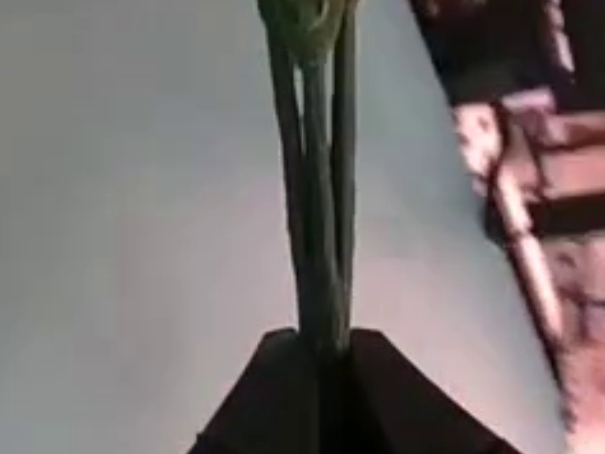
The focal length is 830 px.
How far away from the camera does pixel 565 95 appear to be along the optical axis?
1.537ft

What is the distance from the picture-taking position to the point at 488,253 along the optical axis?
57.8 cm

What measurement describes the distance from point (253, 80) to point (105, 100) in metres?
0.094

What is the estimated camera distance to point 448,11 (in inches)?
18.89

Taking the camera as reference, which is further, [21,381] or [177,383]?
[177,383]

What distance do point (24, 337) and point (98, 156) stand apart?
2.29 inches

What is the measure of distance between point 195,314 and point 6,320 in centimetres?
8.1

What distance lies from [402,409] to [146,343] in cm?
16.8

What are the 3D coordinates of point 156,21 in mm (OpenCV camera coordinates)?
(-47, -66, 264)

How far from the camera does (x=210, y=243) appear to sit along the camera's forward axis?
278 millimetres

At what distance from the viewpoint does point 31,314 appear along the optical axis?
7.85 inches

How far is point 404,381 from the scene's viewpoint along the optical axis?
0.089 meters

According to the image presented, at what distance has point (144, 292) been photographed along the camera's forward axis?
0.241 meters

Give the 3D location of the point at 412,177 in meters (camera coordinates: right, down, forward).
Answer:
(0.058, -0.027, 0.450)

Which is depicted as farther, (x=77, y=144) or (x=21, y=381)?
(x=77, y=144)

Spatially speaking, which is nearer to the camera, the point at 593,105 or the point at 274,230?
the point at 274,230

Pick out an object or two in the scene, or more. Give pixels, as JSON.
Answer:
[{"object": "thin green stem", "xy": [315, 289]}]

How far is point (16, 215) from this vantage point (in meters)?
0.199
